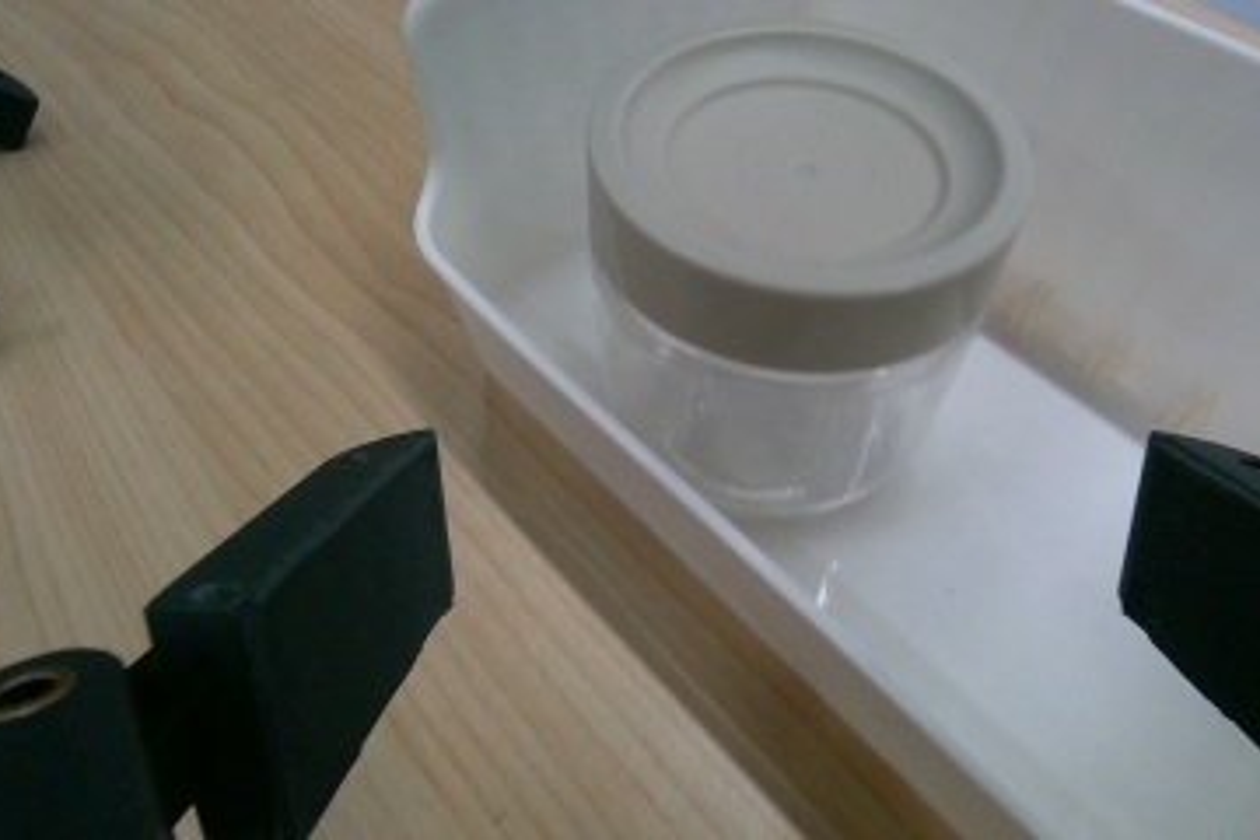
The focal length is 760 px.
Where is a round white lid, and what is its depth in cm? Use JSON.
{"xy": [813, 166], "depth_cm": 14.0}
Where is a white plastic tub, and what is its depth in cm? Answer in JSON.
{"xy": [1230, 302], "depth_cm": 18.3}
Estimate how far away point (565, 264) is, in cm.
23.2
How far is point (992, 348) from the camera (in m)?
0.225
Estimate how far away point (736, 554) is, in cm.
13.2
